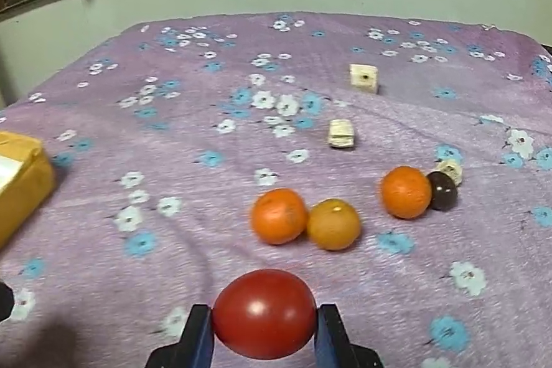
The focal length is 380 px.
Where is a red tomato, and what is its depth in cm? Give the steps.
Pixel: (264, 312)
Opposite edges: (212, 314), (317, 314)
Size in pixels = 317 - 212 = 105 px
True size: about 3.0 cm
Distance = focal length * true size / size in pixels = 380 * 3.0 / 105 = 10.9 cm
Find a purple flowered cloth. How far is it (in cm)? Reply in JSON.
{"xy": [544, 307], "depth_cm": 17.1}
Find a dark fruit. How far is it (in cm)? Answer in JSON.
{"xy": [441, 190], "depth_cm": 22.8}
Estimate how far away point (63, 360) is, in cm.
18.3
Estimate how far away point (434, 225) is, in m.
0.228
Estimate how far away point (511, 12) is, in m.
0.900
